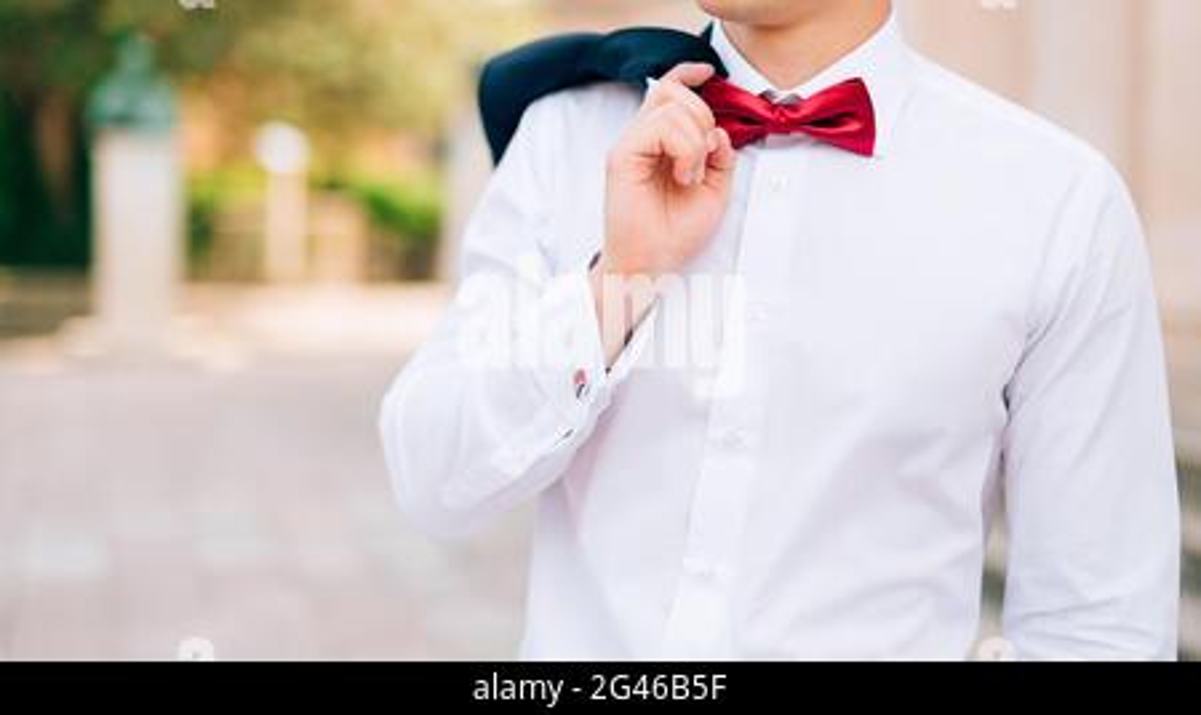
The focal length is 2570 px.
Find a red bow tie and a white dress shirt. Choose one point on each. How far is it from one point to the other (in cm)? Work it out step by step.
Red bow tie: pixel (802, 116), depth ≈ 191.5 cm
White dress shirt: pixel (815, 396), depth ≈ 187.9 cm
Gap in the image plane ≈ 20.9 cm
Depth gap = 191.5 - 187.9 = 3.6 cm
Straight-line distance = √(gap in the image plane² + depth gap²) = √(20.9² + 3.6²) = 21.2 cm
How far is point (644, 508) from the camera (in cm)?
190.0
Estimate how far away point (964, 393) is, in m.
1.879
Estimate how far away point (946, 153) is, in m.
1.943
